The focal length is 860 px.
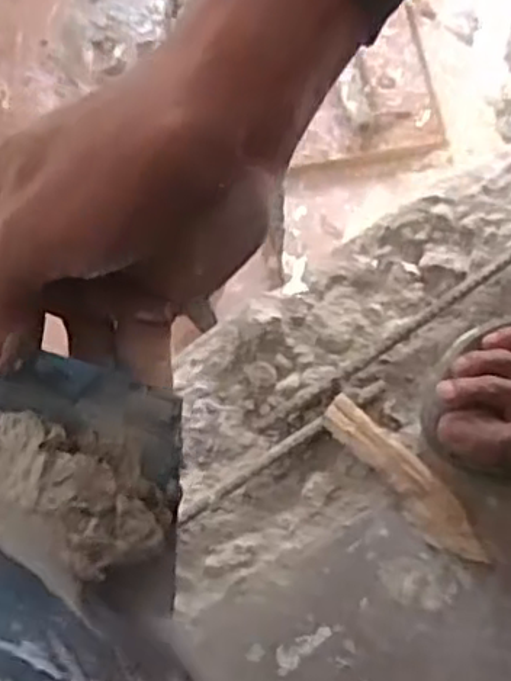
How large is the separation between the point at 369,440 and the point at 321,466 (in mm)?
43

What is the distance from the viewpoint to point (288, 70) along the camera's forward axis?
0.897 feet

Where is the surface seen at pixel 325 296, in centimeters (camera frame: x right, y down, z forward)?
(5.2, -3.0, 64.2)

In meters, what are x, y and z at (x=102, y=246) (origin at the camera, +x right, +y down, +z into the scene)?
(-0.046, -0.027, 0.262)

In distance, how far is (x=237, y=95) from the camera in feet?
0.862

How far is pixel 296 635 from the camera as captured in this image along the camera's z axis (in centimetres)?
55.7

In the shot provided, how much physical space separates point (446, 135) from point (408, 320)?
41.2cm

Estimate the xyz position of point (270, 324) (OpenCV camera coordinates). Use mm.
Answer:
(11, -10, 611)

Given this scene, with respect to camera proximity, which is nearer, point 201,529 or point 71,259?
point 71,259

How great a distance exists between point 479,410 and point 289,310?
155 mm

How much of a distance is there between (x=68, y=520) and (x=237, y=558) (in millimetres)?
309

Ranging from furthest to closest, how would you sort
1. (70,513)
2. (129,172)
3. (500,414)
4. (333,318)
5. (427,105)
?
(427,105) → (333,318) → (500,414) → (70,513) → (129,172)

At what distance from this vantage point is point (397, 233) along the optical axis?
2.145 feet

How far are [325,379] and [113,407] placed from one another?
1.122ft

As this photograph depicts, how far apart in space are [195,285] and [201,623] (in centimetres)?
33.1

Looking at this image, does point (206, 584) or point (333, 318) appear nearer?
point (206, 584)

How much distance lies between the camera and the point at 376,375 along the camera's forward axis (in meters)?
0.625

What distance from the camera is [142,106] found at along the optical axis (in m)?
0.253

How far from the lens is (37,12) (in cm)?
102.9

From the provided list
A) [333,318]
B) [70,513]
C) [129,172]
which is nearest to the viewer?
[129,172]

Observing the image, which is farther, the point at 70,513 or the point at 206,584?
the point at 206,584

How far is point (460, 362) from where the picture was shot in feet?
1.903

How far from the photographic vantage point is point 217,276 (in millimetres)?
297
